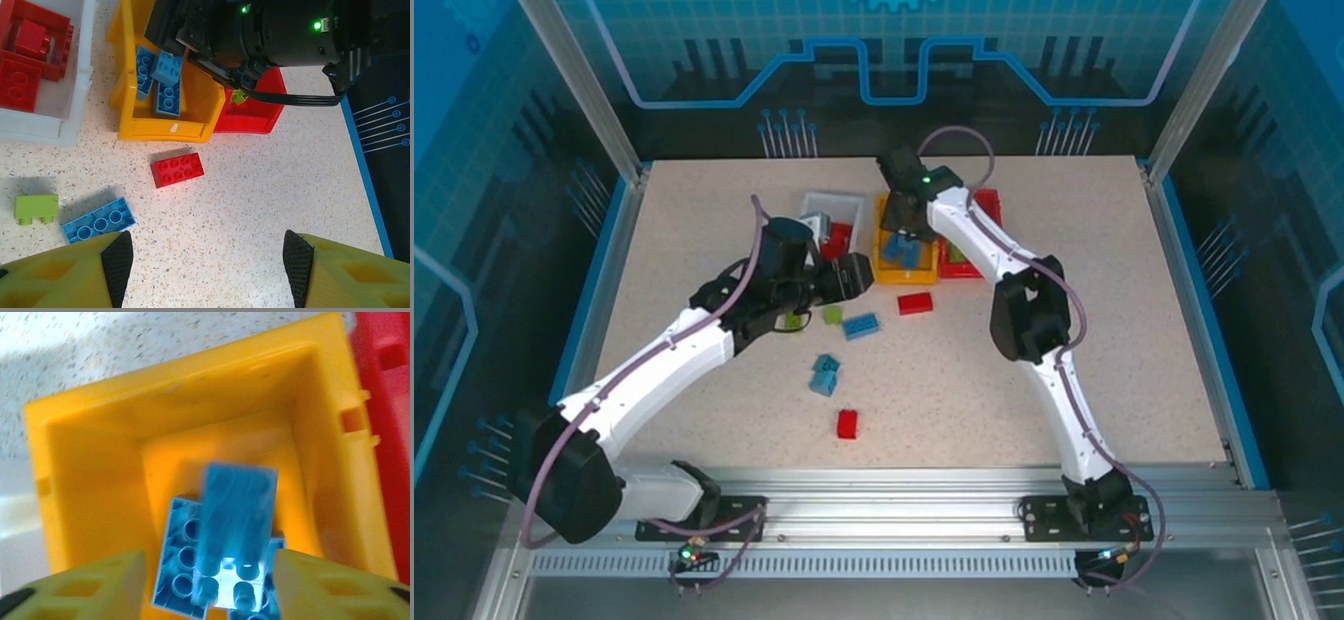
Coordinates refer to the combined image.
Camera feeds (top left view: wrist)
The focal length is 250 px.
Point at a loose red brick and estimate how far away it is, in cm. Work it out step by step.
Location: (177, 169)
Opposite edges: (153, 176), (200, 162)
Apparent size = sqrt((200 - 153)^2 + (176 - 162)^2) = 49 px
Actual size: about 6.5 cm
Depth = focal length * actual size / apparent size = 250 * 6.5 / 49 = 33.2 cm
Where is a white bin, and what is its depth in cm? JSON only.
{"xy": [45, 125], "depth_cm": 22.3}
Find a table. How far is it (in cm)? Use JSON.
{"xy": [269, 193], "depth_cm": 42.0}
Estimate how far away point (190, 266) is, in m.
0.309
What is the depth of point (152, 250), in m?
0.289
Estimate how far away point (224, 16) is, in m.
0.194
